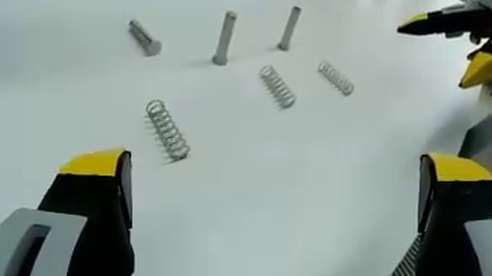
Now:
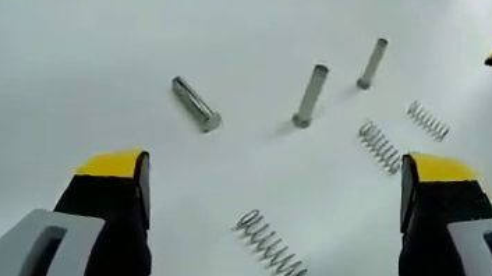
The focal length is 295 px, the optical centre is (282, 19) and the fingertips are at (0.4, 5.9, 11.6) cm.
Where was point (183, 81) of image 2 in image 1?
[136, 23]
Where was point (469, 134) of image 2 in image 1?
[375, 95]
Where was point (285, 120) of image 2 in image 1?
[207, 58]
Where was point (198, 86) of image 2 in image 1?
[149, 29]
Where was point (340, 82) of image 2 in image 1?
[263, 43]
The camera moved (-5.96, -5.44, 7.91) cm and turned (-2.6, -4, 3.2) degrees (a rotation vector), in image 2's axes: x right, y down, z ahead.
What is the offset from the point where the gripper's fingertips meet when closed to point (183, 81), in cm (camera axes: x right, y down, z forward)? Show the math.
In image 1: (136, 23)
Lens distortion: noticeable, but triangulation still works here
With the camera's turn undone = (136, 23) rotated by (2.6, 4, -3.2) degrees = (161, 17)
Parallax in y = 17 - 81 = -64 px
Pixels from centre = 17 - 19 = -2 px
Depth = (focal length * move down - pixels from centre * move ahead) / parallax = (295 * (-5.44) - (-2) * 7.91) / (-64) = (-1604.8 - (-15.82)) / (-64) = -1588.98 / (-64) = 24.8 cm
Right of the camera ≈ -8.8 cm
Down from the camera ≈ 5.5 cm
Offset = (right, down, depth) - fingertips = (-8.8, 5.5, 24.8) - (0.4, 5.9, 11.6) = (-9.2, -0.4, 13.2) cm
Is that point where the fingertips would close? no
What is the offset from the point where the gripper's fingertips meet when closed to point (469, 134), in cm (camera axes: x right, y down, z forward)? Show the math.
In image 1: (375, 95)
Lens distortion: too large to triangulate
Depth by eye ≈ 26.1 cm
Right of the camera ≈ 20.7 cm
Down from the camera ≈ 12.7 cm
Offset = (right, down, depth) - fingertips = (20.7, 12.7, 26.1) - (0.4, 5.9, 11.6) = (20.3, 6.8, 14.5) cm
Is that point where the fingertips would close? no
